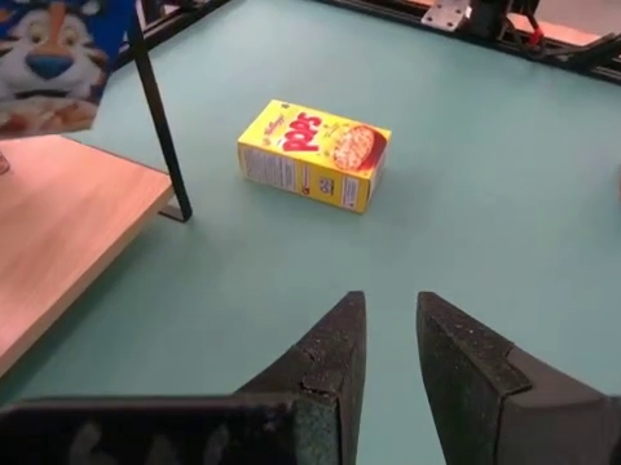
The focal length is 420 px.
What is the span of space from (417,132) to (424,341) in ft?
1.300

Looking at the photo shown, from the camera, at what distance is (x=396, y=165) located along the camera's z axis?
415 millimetres

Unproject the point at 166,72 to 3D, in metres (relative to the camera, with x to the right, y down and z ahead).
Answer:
(-0.166, -0.187, 0.510)

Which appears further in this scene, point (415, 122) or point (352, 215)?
point (415, 122)

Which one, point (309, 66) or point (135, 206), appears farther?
point (309, 66)

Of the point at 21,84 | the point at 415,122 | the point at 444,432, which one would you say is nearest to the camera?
the point at 444,432

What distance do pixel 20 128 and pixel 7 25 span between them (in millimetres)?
53

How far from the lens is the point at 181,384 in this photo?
27.7 centimetres

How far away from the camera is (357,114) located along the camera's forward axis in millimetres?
469

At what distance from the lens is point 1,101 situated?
20.2cm

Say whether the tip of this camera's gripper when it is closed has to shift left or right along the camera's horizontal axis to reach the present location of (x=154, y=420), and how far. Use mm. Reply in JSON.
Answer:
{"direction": "left", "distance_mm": 35}

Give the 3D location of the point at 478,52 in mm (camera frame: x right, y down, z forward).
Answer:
(237, -255, 569)

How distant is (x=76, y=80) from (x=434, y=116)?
1.190 feet

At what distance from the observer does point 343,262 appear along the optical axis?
0.339m

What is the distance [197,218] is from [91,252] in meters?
0.095

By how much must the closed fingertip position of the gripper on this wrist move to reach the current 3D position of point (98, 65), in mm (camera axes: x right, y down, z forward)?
(-127, -104, 114)

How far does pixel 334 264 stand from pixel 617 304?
23.4cm

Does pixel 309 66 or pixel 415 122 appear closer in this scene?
pixel 415 122

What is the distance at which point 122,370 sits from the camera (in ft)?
0.929

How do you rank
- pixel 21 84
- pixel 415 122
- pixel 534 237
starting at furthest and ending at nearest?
pixel 415 122 → pixel 534 237 → pixel 21 84

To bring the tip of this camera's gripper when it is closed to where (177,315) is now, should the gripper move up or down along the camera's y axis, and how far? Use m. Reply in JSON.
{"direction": "down", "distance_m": 0.039}

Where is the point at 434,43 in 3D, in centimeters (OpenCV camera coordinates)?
(17.7, -27.0, 58.1)

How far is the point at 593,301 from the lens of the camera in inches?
12.45

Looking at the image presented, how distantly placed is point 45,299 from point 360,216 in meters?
0.235

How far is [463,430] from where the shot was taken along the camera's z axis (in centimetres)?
6.9

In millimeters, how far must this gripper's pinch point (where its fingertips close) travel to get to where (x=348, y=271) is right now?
226

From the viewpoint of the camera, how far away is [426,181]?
402 mm
